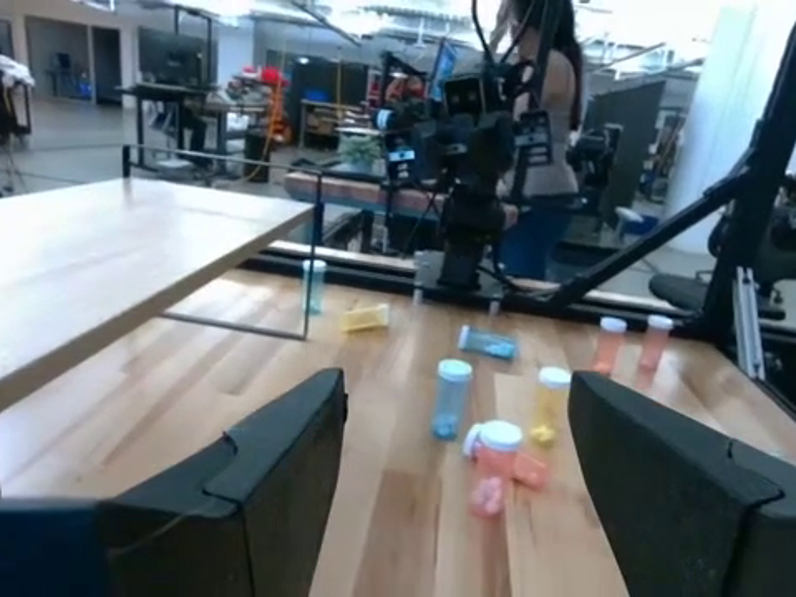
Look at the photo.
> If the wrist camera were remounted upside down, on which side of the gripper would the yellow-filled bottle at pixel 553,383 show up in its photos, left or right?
left
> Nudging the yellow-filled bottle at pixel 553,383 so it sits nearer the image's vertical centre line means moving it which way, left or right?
left
